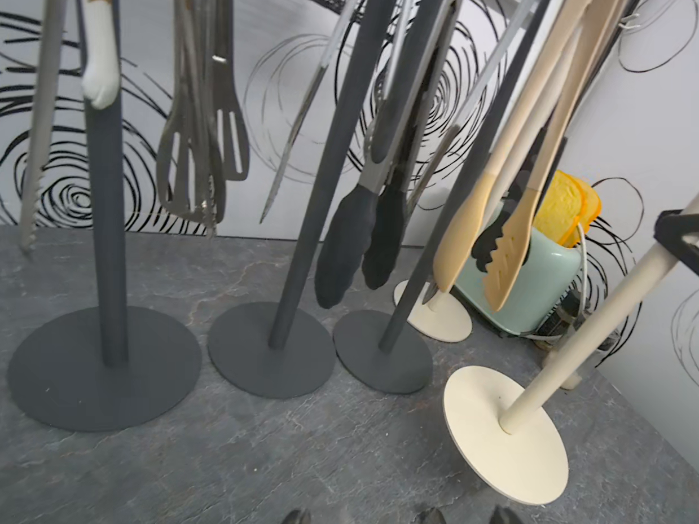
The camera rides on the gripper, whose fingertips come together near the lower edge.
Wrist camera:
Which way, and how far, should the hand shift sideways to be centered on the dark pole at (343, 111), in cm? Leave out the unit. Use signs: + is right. -4.2
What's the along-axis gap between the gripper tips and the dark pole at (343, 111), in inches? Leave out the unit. 10.2
